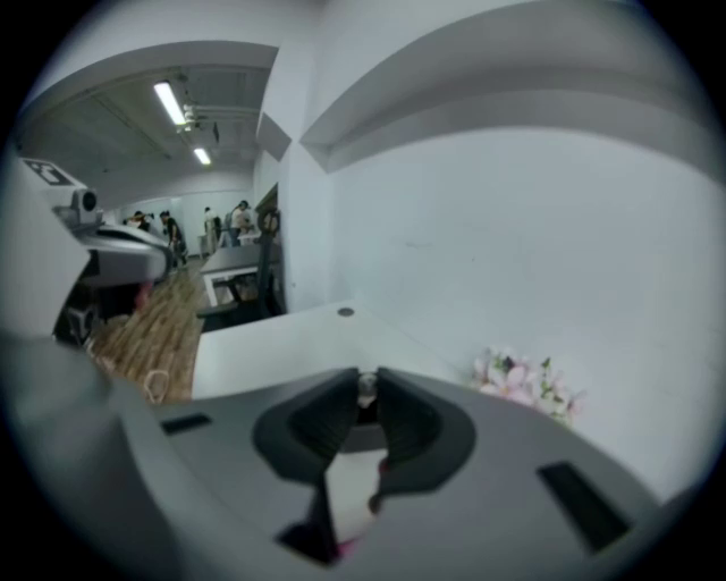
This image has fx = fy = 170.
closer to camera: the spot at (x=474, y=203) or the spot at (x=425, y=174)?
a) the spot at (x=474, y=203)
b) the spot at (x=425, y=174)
a
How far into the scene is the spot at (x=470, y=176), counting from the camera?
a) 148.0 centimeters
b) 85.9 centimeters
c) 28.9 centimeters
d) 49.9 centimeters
c
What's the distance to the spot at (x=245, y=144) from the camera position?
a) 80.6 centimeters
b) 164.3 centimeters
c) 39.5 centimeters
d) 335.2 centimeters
d
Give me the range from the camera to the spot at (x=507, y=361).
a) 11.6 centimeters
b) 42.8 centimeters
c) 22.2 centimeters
c
